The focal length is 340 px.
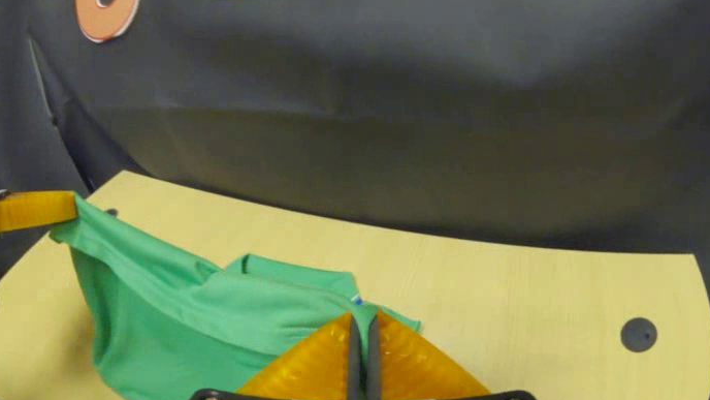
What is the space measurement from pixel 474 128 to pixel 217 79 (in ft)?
1.049

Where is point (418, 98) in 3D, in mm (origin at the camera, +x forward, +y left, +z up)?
(298, -61, 109)

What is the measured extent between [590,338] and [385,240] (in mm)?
291

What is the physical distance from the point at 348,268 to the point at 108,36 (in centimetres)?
58.9

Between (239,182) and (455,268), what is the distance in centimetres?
34.8

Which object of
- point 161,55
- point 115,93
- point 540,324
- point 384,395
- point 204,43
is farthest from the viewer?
point 115,93

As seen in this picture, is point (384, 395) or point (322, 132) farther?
point (322, 132)

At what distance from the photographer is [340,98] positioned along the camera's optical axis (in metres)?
0.331

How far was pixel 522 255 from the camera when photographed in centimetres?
36.9

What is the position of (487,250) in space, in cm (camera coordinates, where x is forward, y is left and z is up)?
(38.6, -16.5, -7.4)

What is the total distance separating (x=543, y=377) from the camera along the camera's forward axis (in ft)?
0.773

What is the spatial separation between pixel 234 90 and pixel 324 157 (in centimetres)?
15.1

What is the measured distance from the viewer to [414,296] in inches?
13.73

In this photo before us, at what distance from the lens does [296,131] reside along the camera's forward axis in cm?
38.3

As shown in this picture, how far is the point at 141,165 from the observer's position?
1.948 ft

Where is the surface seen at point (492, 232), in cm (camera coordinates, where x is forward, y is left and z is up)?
(38.7, -17.2, -4.8)

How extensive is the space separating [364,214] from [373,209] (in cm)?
1.9

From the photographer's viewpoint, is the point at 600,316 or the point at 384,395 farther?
the point at 600,316

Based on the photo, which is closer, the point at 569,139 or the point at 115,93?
the point at 569,139

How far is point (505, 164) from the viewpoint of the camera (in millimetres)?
314

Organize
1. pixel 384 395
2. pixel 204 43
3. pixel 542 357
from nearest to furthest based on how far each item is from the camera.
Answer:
pixel 384 395, pixel 542 357, pixel 204 43

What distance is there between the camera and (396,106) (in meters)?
0.314

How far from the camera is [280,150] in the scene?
41.7 centimetres
